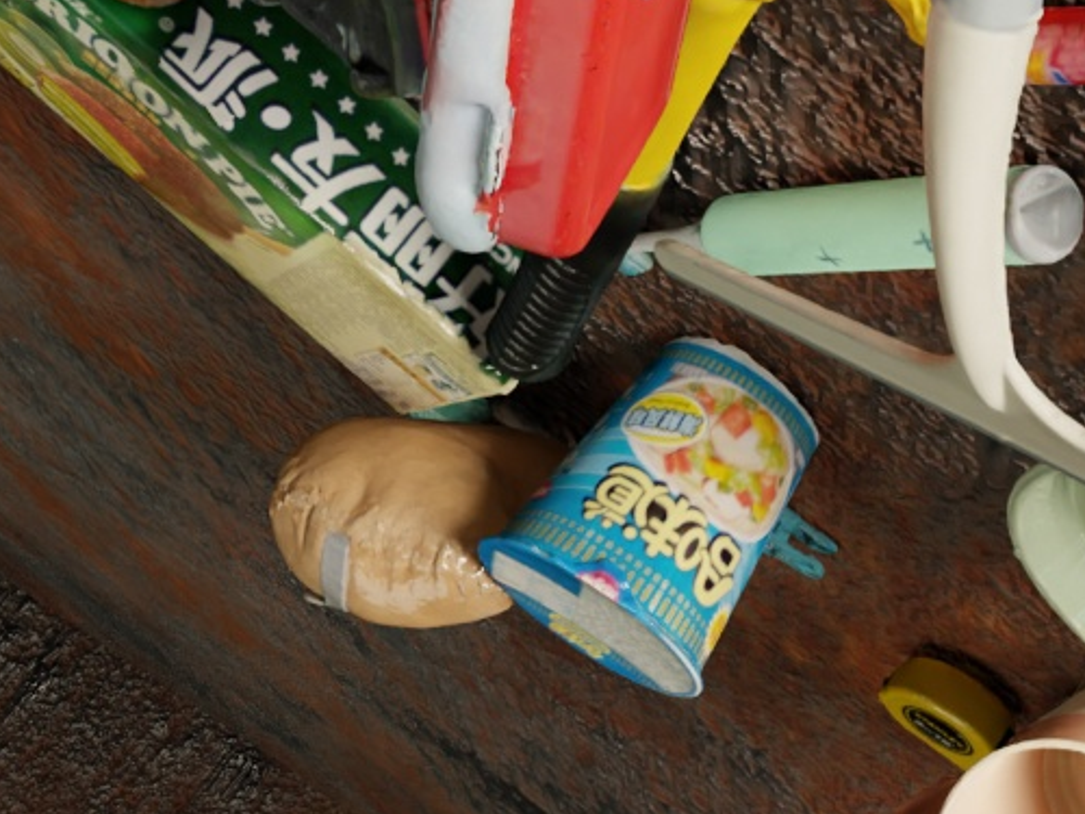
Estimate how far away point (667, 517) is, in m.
0.69
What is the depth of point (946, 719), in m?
0.85
